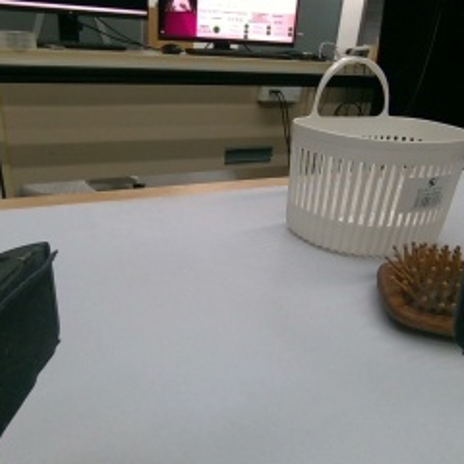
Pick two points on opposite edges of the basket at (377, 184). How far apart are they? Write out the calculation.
Physical size ≈ 14.4 cm
Edges: (292, 134), (455, 191)
Size in pixels = √((455 - 292)² + (191 - 134)²) = 173 px
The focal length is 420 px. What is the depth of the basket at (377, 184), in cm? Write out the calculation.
Depth = focal length × physical size / size in pixels = 420 × 14.4 / 173 = 35.0 cm
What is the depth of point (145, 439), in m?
0.180
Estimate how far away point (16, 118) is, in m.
1.309
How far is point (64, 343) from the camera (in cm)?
23.5
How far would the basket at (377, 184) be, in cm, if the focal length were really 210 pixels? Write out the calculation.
Depth = focal length × physical size / size in pixels = 210 × 14.4 / 173 = 17.5 cm
